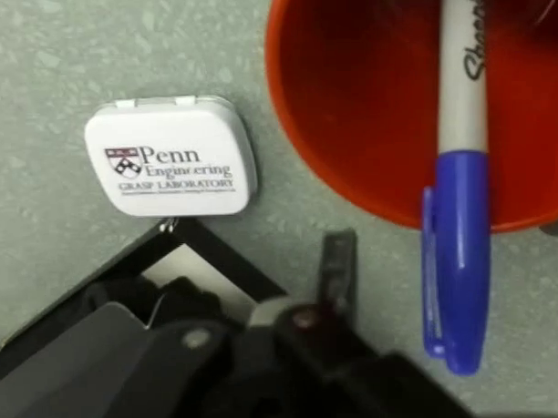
Estimate the camera's range to the marker seen at (463, 253). A rough figure will do. Tell me briefly. Looks like 146 mm.
How far from the camera would you say the point at (52, 372) is? A rough figure will do. Tell me briefly. Approximately 279 mm.
Tell me how far it is between the point at (491, 196) and the marker seen at (463, 253). A rough figure will do. Tell me briefly. Around 26 mm, point to point.
